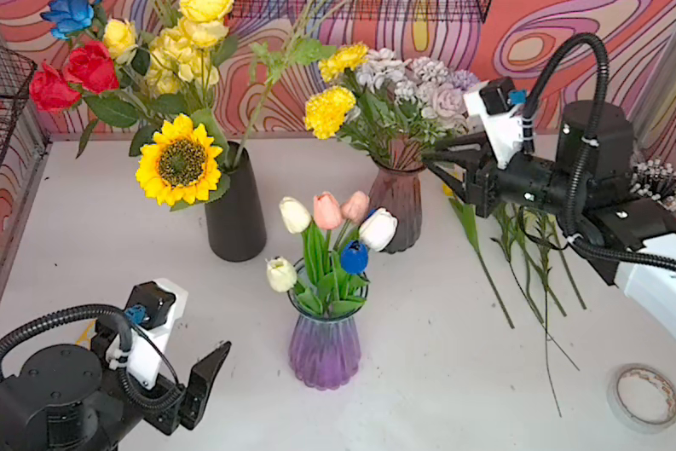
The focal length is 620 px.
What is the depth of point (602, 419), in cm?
87.8
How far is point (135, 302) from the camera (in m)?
0.53
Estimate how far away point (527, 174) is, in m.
0.67
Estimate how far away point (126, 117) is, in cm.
78.8
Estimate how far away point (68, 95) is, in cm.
73.8
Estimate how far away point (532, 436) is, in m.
0.86
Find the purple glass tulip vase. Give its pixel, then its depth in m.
(323, 356), 0.965 m
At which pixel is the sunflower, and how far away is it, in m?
(177, 168), 0.667 m
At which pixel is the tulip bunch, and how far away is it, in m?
(337, 238), 0.774 m
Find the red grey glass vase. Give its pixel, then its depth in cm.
(395, 189), 97.0 cm
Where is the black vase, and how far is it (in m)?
(232, 234), 1.032 m
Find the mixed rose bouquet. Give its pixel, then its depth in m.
(110, 77), 0.694 m
